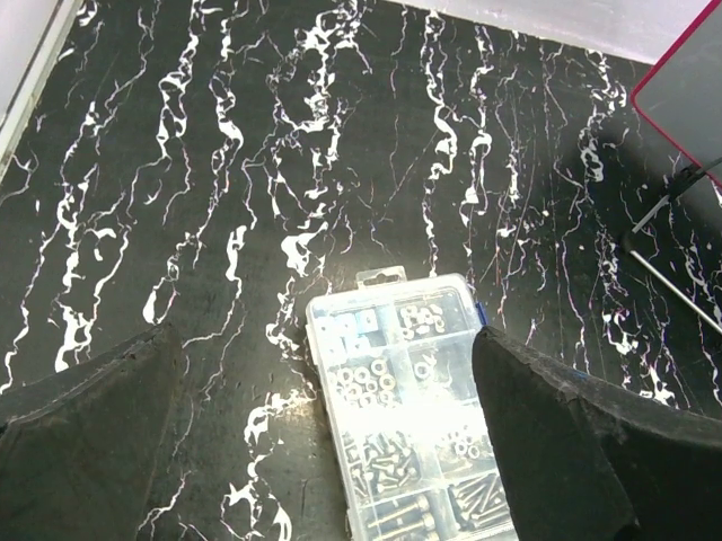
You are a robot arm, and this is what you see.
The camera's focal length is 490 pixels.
Tell me how much more distant pixel (528,218) is than pixel (540,365). Give it in mm. A rough figure will do. Just the number.

388

How far is pixel (357,129) from where the picture was taken? Give it in mm. A rough figure will do. Just the number.

494

Which is nearer to the camera, would you say: pixel (561,69) or pixel (40,28)?

pixel (40,28)

Looking at this photo, what's the depth of pixel (498,126)? Give it in mm. A rough figure will do. Just the number.

537

